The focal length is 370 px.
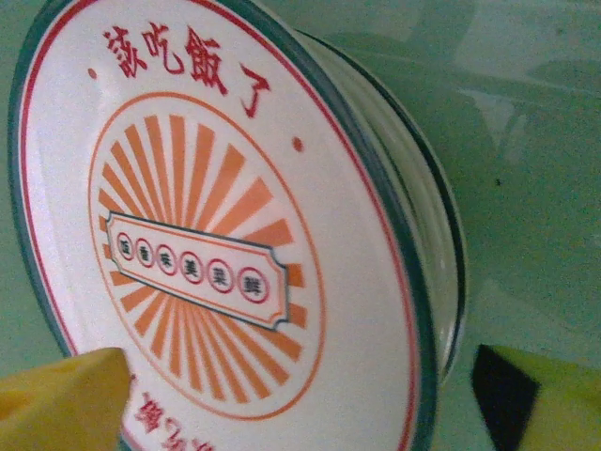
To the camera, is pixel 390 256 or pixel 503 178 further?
pixel 503 178

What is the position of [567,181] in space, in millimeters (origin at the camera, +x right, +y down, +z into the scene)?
(78, -13, 105)

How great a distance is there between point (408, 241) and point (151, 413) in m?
0.141

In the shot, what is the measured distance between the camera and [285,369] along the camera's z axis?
0.114m

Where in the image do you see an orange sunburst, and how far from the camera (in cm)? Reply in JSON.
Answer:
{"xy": [221, 180], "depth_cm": 10.6}

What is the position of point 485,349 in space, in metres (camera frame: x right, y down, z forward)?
(0.046, 0.030, 0.089)

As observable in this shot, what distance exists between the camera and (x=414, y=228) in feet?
0.279

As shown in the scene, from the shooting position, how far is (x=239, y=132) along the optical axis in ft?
0.317

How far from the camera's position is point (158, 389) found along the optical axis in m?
0.153

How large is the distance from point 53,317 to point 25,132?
0.282 feet

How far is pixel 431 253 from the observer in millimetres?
95

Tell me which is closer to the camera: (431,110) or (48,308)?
(431,110)

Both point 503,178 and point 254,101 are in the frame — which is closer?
point 254,101

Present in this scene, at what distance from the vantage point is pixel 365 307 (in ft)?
0.302

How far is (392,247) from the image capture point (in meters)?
0.083

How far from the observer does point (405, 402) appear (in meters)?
0.092

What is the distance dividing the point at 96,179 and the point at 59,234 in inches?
1.62

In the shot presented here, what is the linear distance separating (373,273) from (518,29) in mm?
80
